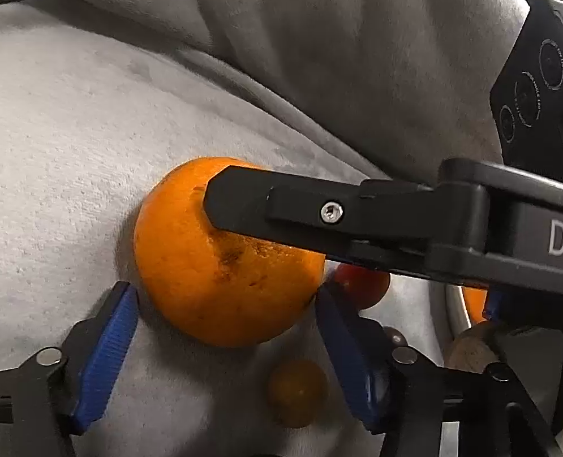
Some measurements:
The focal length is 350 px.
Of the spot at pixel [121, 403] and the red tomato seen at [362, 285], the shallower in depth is the spot at pixel [121, 403].
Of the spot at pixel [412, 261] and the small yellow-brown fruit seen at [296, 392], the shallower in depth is the spot at pixel [412, 261].
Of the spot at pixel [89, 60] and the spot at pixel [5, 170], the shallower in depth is the spot at pixel [5, 170].
